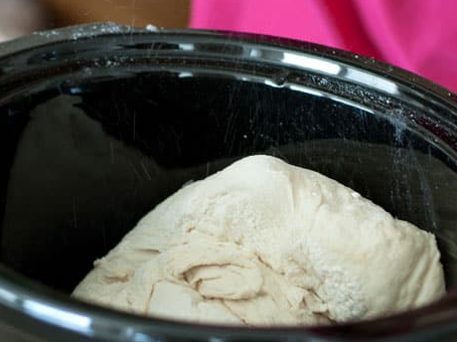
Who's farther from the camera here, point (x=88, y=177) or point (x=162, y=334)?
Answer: Point (x=88, y=177).
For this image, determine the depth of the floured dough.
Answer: 721 mm.
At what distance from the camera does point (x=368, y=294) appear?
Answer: 698 mm.
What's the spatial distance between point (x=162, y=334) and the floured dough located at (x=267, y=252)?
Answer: 173 mm.
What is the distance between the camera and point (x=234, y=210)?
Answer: 730 mm.
